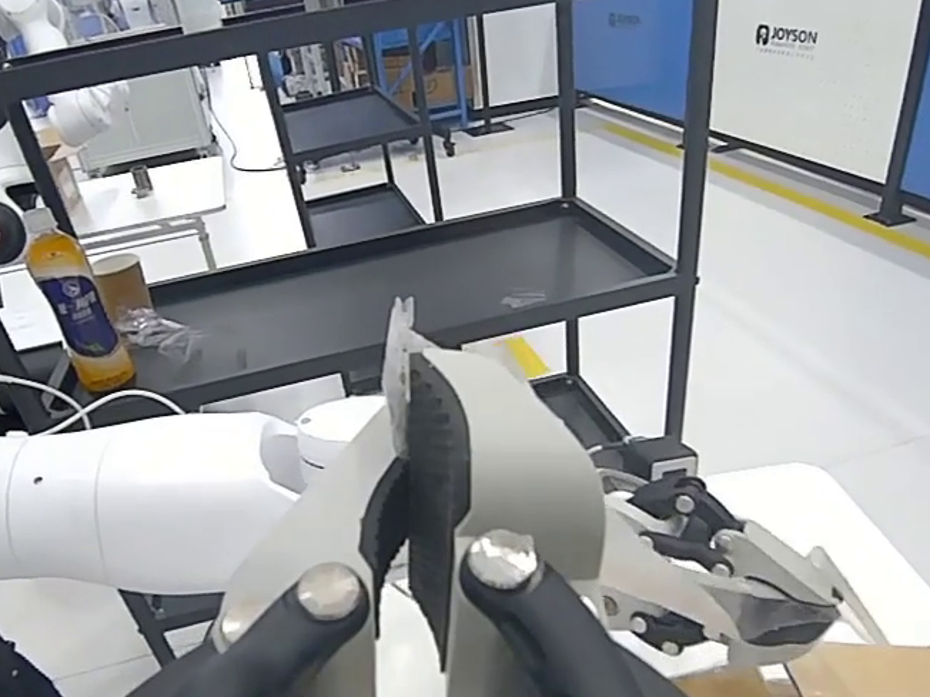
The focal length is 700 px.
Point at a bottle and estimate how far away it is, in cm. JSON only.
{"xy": [74, 302], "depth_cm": 71.8}
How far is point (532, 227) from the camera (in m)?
0.99
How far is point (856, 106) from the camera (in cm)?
238.2
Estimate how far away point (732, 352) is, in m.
1.90
